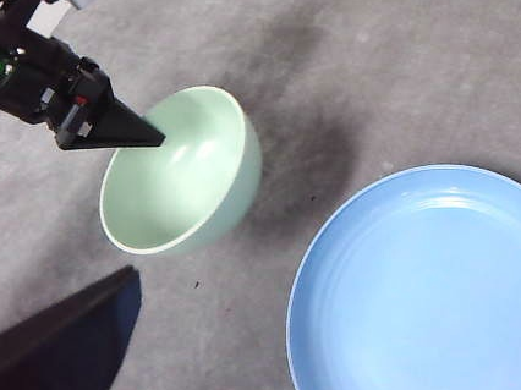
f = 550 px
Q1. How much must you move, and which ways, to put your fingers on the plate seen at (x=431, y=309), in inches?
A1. Right 2.3 inches, then down 6.2 inches, then forward 7.7 inches

